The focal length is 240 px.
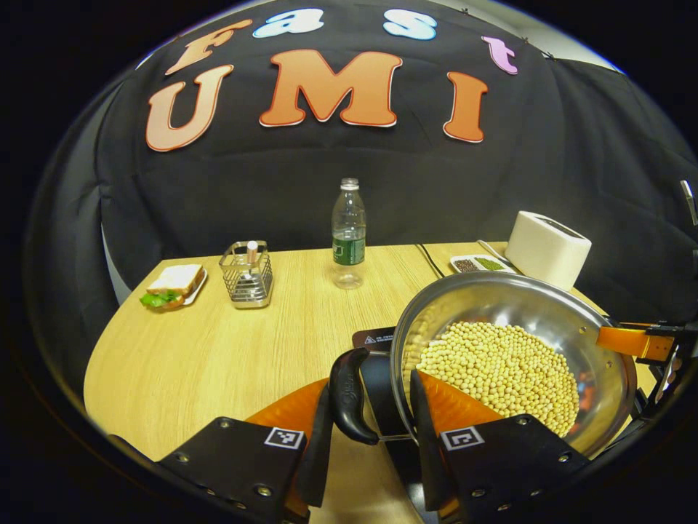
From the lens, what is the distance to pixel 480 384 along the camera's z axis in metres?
0.165

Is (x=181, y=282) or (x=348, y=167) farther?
(x=348, y=167)

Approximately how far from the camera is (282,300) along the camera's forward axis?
16.49 inches

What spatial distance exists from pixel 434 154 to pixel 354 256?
438mm

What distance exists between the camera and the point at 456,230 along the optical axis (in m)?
0.715

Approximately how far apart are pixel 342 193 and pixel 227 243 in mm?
454

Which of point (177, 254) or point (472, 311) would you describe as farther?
point (177, 254)

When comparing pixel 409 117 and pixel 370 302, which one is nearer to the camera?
pixel 370 302

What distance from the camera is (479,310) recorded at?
24.3 cm

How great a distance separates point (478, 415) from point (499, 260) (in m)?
0.583

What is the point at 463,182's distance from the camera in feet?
2.052

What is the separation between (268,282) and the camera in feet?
1.381

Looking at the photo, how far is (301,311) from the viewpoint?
15.47 inches

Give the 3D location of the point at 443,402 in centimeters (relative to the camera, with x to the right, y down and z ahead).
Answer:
(4.7, 8.3, 9.2)

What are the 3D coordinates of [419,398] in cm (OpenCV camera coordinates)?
(3.7, 8.5, 10.3)

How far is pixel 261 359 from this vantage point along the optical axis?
0.960 feet

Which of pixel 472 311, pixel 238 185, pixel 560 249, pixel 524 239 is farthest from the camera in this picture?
pixel 238 185

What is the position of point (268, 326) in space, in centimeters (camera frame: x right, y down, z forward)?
(-13.5, 11.9, 35.6)

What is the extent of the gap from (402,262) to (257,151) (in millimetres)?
511

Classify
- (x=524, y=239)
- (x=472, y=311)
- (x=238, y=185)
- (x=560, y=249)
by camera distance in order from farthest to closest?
(x=238, y=185) > (x=524, y=239) > (x=560, y=249) > (x=472, y=311)

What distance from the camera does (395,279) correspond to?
482mm

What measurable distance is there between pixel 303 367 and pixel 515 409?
0.861 feet

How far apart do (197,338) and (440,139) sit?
0.790 metres
